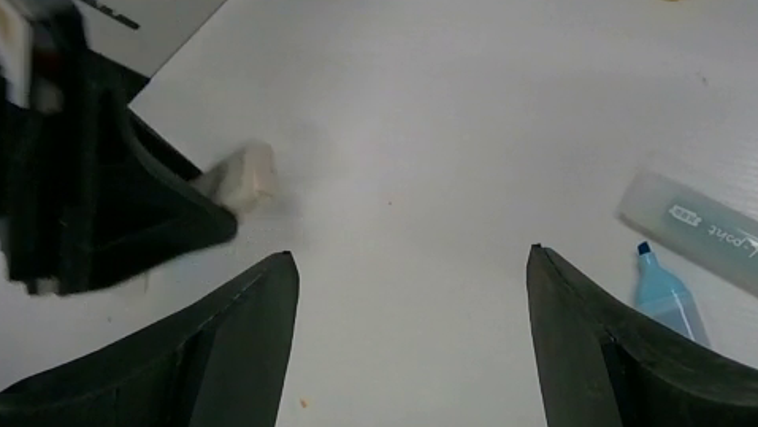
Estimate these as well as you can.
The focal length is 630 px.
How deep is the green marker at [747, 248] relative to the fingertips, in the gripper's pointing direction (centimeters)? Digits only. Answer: 5.6
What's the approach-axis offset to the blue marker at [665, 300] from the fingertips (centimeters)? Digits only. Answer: 4.5
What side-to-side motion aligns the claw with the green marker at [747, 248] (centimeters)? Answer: 12.9 to the right
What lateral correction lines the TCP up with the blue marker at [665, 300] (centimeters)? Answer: 10.0 to the right
